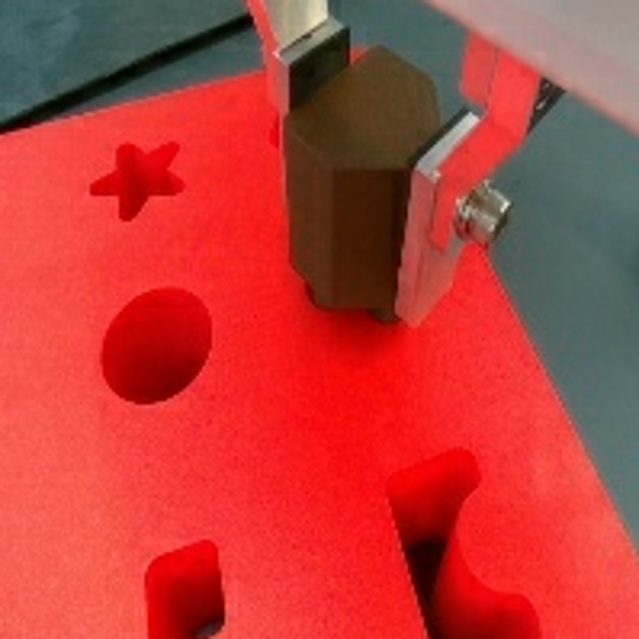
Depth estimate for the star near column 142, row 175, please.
Around 20.9 cm.
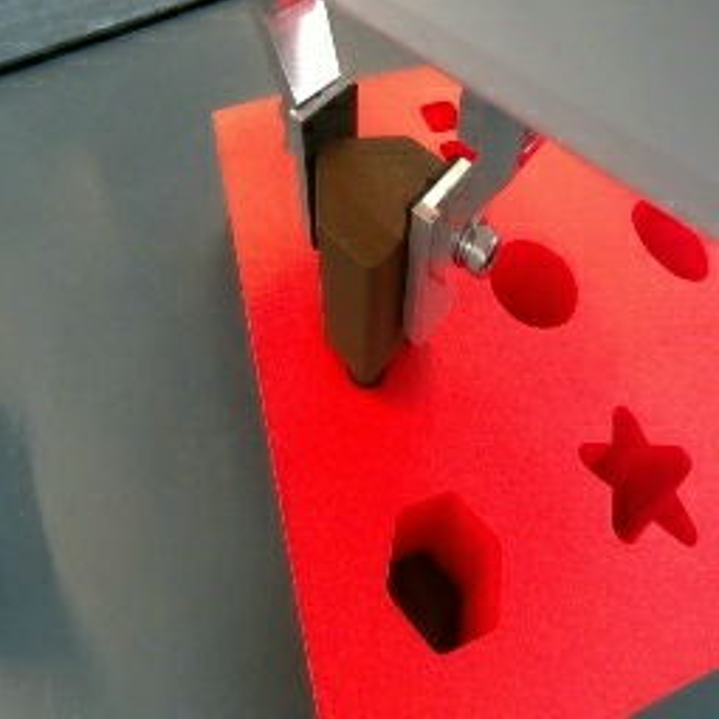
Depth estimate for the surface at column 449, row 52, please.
Around 7.0 cm.
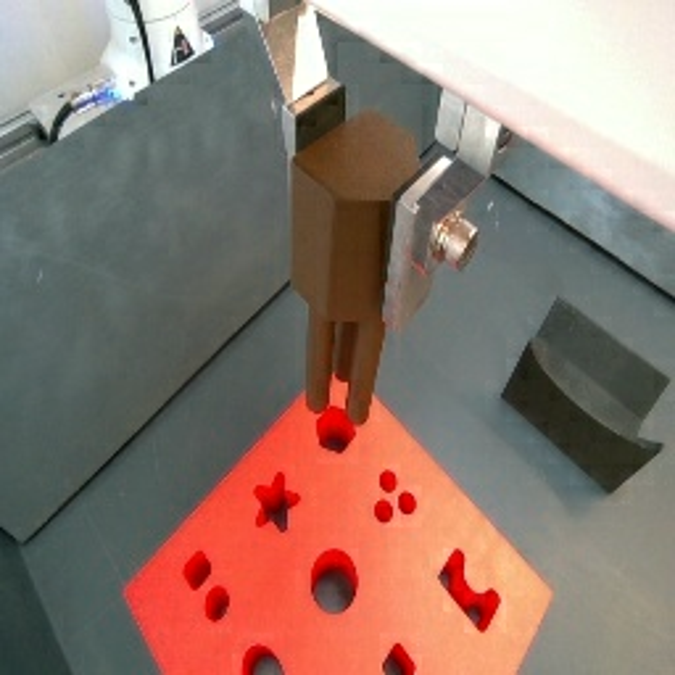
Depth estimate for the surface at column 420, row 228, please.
Around 10.7 cm.
